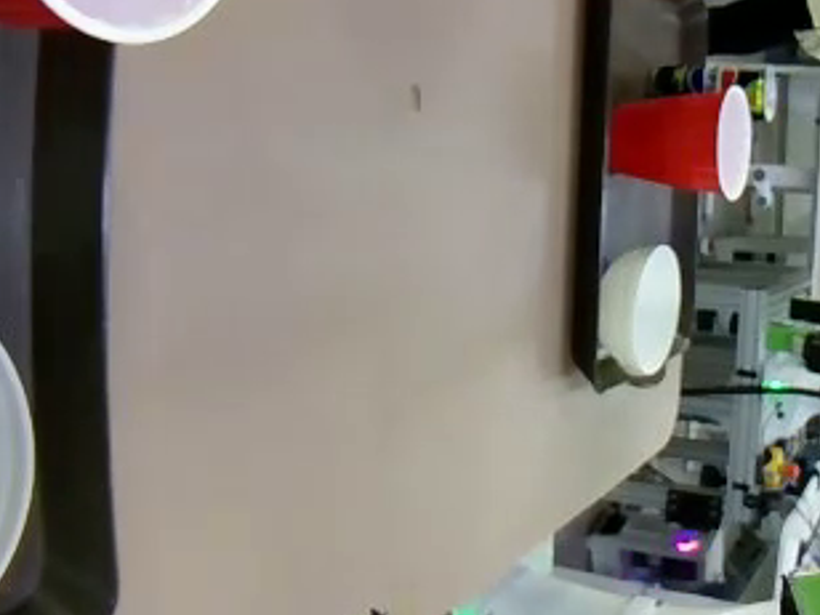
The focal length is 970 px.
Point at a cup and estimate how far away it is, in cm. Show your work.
Pixel: (688, 145)
Edges: (611, 142), (752, 142)
Size in the image = 752 - 611 = 141 px
Actual size ≈ 12.7 cm
Distance = focal length · actual size / size in the image = 970 · 12.7 / 141 = 87.4 cm
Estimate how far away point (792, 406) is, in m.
2.651
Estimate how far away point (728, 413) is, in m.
2.618
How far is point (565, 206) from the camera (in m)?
0.785
